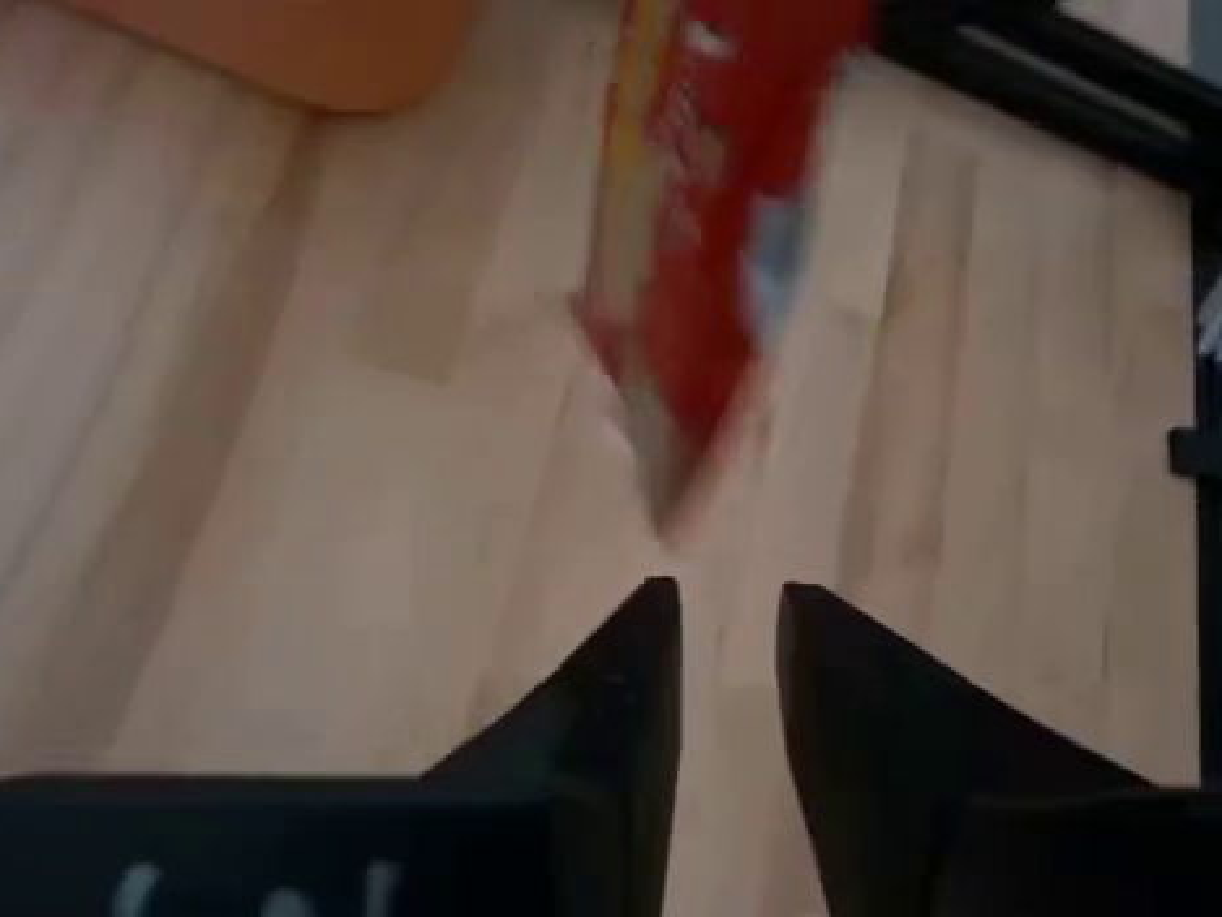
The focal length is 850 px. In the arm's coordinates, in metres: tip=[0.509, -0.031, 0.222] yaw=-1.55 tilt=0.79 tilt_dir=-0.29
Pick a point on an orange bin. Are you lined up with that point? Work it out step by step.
Orange bin: pixel (342, 53)
Going straight down, the gripper lands at: (515, 756)
Gap right in the picture ≈ -0.090 m
Gap up in the picture ≈ 0.242 m
Picture right, in the arm's axes = (cos(yaw), sin(yaw)) = (cos(-1.55), sin(-1.55)) = (0.021, -1.000)
Picture up, in the arm's axes = (-sin(yaw), cos(yaw)) = (1.000, 0.021)
Move = gap right × picture right + gap up × picture up = -0.090 × (0.021, -1.000) + 0.242 × (1.000, 0.021) = (0.240, 0.095) m
New position = tip + move = (0.509, -0.031) + (0.240, 0.095) = (0.749, 0.064) m
Length of the move = √(0.240² + 0.095²) = 0.258 m
Lined up (within 0.02 m)? 0.258 ≥ 0.02, so no
